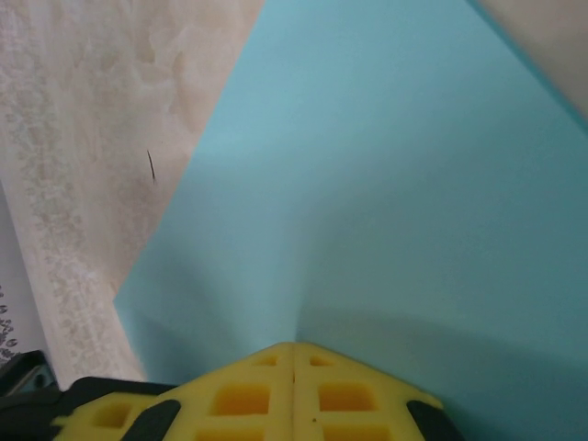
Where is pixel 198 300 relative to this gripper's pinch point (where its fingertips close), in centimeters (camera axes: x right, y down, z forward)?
(-3.5, -0.8, 3.8)

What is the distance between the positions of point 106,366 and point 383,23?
0.981 feet

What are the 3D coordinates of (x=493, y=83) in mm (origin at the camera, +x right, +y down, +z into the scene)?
(28, -20, 50)

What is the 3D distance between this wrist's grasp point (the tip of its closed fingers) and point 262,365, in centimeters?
1.8

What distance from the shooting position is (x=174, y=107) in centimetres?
11.3

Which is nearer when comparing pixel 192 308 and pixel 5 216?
pixel 192 308

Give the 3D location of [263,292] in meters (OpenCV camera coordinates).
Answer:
(-0.009, 0.019, 0.101)

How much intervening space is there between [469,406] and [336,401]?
24 mm

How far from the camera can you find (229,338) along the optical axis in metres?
0.120

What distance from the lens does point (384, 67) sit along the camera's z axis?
61mm

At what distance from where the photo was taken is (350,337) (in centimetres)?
8.0

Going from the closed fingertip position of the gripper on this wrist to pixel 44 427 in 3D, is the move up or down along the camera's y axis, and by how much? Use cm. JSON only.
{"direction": "down", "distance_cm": 2.5}

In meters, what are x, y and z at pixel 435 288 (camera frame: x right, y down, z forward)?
(0.025, 0.011, 0.063)

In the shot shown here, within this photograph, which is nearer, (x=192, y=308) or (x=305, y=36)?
(x=305, y=36)

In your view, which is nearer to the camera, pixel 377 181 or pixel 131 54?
pixel 377 181

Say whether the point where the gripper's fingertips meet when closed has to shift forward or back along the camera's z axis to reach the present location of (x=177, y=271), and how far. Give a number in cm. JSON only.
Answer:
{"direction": "forward", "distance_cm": 4.4}

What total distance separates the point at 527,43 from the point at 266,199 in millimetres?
60

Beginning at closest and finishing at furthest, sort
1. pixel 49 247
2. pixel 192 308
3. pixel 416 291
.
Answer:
pixel 416 291 → pixel 192 308 → pixel 49 247

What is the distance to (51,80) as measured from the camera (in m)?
0.206

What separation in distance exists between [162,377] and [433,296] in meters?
0.161

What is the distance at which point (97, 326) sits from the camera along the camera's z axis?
260mm

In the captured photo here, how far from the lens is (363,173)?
68 millimetres

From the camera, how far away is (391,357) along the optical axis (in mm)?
73

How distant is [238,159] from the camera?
0.095 meters

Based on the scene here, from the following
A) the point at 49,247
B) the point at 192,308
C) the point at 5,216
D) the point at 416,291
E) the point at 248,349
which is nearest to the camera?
the point at 416,291

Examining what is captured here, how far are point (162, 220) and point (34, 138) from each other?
212 millimetres

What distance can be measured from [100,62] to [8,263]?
1.763 ft
